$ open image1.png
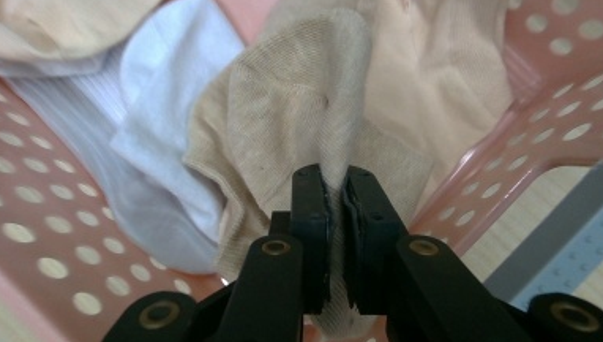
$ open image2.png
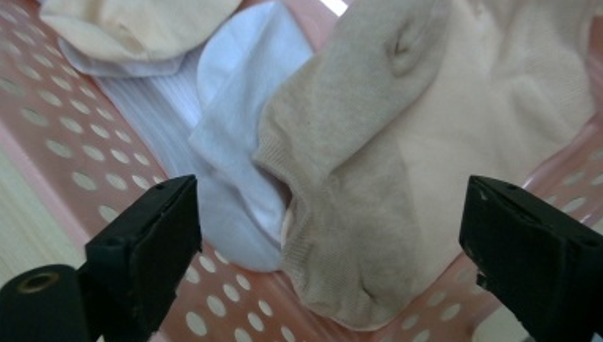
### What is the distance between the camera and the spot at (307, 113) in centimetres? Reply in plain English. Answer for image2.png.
15.2 cm.

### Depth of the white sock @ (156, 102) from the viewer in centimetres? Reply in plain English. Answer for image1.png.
It's about 14.1 cm away.

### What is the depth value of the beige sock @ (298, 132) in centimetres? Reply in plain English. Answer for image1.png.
Around 13.6 cm.

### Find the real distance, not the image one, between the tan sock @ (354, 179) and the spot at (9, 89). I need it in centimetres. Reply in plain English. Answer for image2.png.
Around 13.6 cm, point to point.

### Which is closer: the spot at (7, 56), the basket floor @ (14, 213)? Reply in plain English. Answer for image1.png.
The basket floor @ (14, 213) is nearer.

